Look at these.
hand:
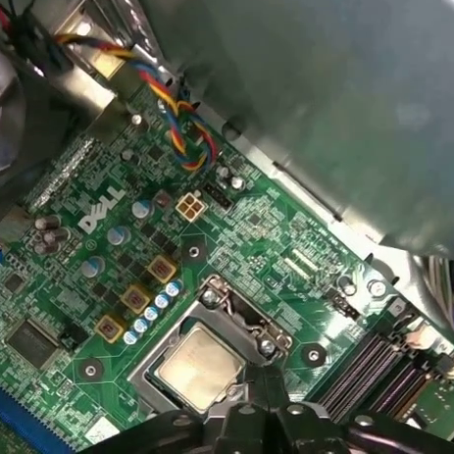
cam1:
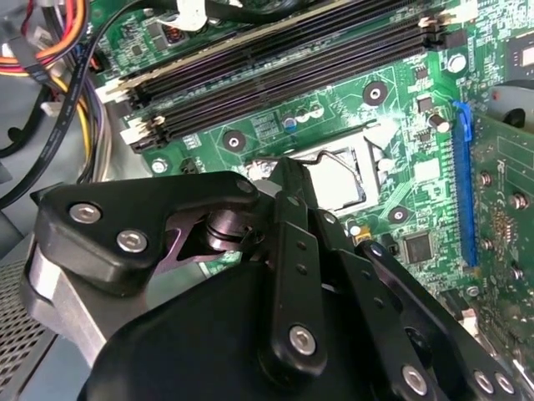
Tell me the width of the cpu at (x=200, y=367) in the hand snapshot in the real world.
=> 30 mm
